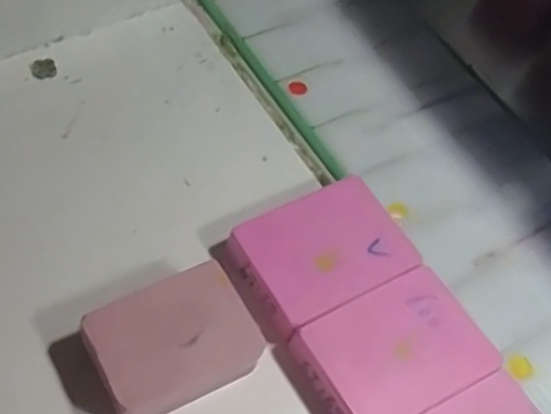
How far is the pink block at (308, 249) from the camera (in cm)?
33.4
